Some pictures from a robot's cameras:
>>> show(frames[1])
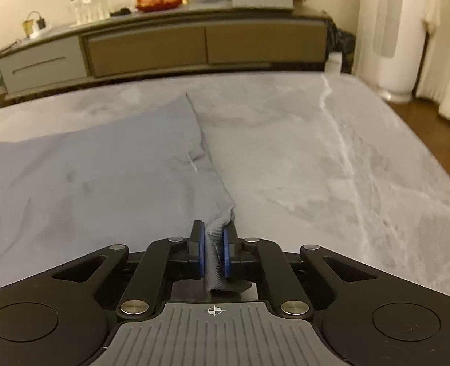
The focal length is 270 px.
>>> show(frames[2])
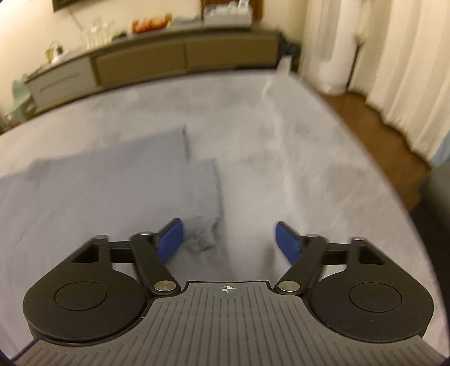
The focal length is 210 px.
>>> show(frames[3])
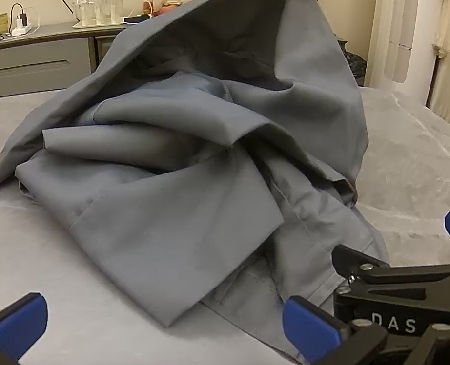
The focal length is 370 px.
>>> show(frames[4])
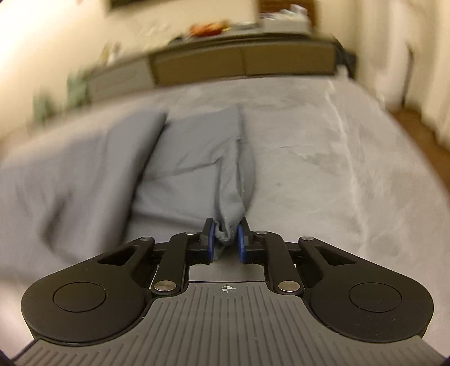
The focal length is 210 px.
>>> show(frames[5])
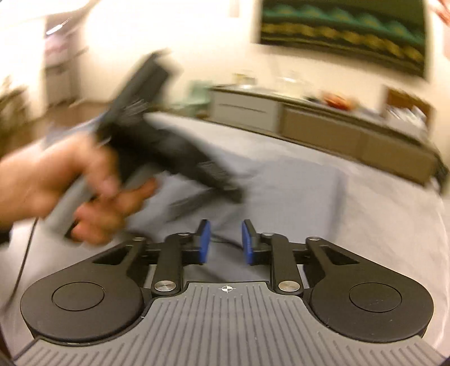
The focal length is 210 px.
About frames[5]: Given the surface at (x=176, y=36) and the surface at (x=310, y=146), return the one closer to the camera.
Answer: the surface at (x=310, y=146)
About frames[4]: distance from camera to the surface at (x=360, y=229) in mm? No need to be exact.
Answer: 157 mm
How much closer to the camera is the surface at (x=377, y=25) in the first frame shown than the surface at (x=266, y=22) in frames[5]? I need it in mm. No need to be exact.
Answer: 267 mm
